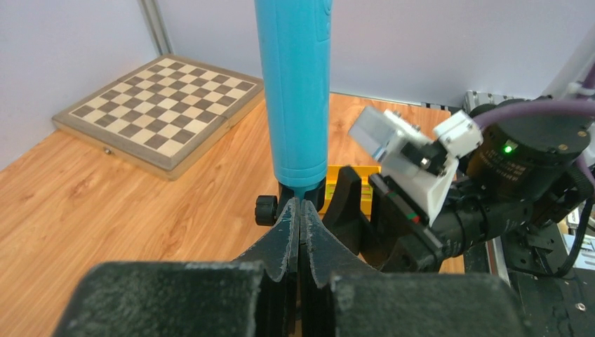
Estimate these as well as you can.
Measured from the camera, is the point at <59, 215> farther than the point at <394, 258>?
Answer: yep
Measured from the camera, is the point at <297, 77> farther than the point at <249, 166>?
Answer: nope
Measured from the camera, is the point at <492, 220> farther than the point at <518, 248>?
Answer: nope
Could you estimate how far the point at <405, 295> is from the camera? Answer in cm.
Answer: 3.3 cm
